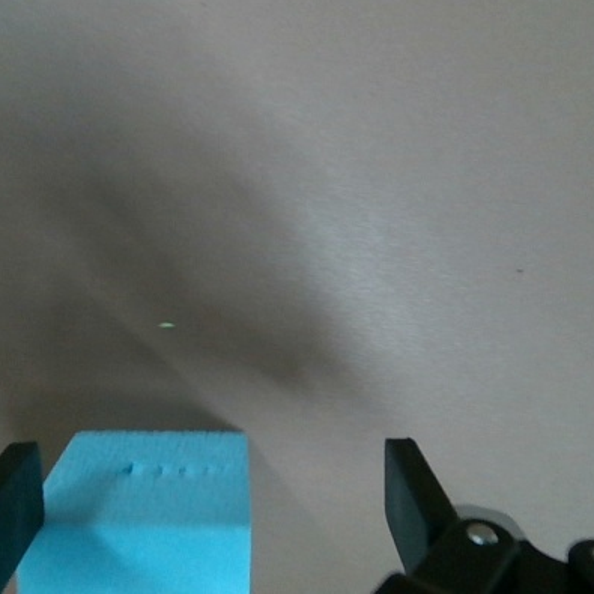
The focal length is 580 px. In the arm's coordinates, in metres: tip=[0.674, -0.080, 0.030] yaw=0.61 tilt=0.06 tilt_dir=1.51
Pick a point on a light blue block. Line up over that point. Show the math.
Light blue block: at (139, 513)
Going straight down, the gripper lands at: (216, 404)
Error right in the image ≈ -0.019 m
Error up in the image ≈ -0.010 m
Image right, in the arm's axes = (cos(yaw), sin(yaw)) = (cos(0.61), sin(0.61)) = (0.820, 0.573)
Image up, in the arm's axes = (-sin(yaw), cos(yaw)) = (-0.573, 0.820)
Move = error right * image right + error up * image up = -0.019 * (0.820, 0.573) + (-0.010) * (-0.573, 0.820) = (-0.010, -0.019) m
New position = tip + move = (0.674, -0.080) + (-0.010, -0.019) = (0.664, -0.099) m
Distance to move = sqrt((-0.010)^2 + (-0.019)^2) = 0.021 m
Already lined up (within 0.02 m)? 0.021 >= 0.02, so no
